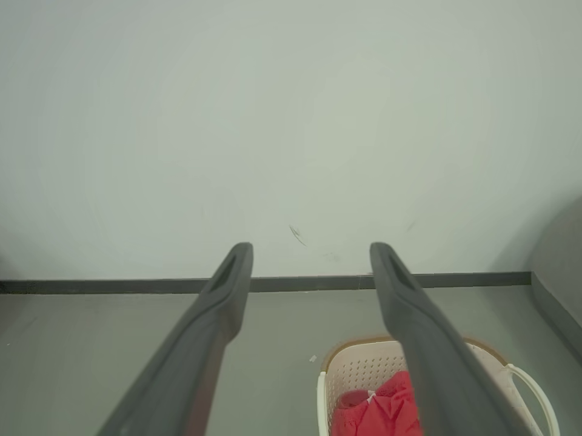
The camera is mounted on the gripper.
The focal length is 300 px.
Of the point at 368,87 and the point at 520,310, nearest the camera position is the point at 368,87.
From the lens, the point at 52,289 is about 78 cm away.
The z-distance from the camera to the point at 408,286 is 8 cm.
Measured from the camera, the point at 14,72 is 51 cm away.
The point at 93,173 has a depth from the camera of 61 cm.
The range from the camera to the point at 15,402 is 55 cm.
